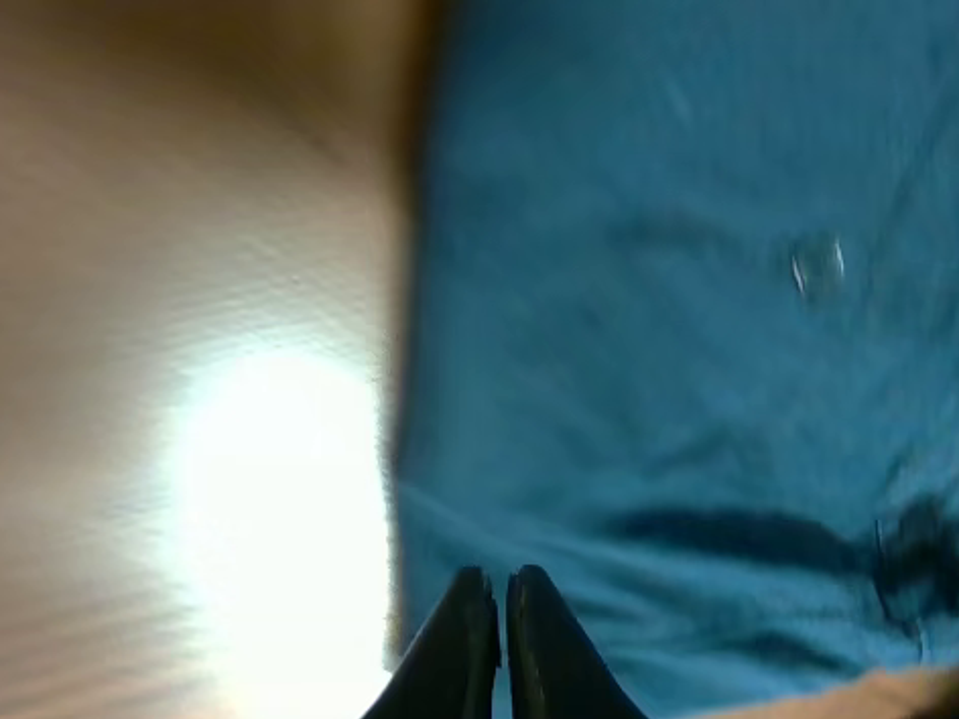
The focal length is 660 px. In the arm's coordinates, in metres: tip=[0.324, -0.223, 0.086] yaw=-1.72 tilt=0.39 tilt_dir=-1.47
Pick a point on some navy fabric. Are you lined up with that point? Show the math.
Navy fabric: pixel (783, 202)
Spot straight below the gripper: (368, 376)
Offset right in the image ≈ 0.131 m
Offset up in the image ≈ 0.042 m
Image right, in the arm's axes = (cos(yaw), sin(yaw)) = (cos(-1.72), sin(-1.72)) = (-0.149, -0.989)
Image up, in the arm's axes = (-sin(yaw), cos(yaw)) = (0.989, -0.149)
Move = offset right · image right + offset up · image up = 0.131 · (-0.149, -0.989) + 0.042 · (0.989, -0.149) = (0.022, -0.136) m
Goal = tip + move = (0.324, -0.223) + (0.022, -0.136) = (0.346, -0.359) m
Length of the move = √(0.022² + (-0.136)²) = 0.138 m
Lined up (within 0.02 m)? 0.138 ≥ 0.02, so no
